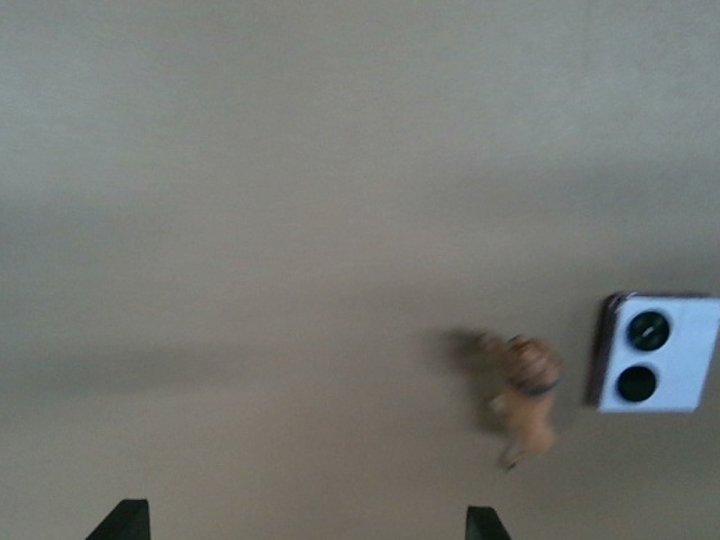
Taking horizontal pixel position as a number rising toward the right, does the lion score higher than the phone?
Answer: No.
If a flashlight at the phone were aimed straight at the lion, which way across the photo would its beam point, left or right?
Answer: Left.
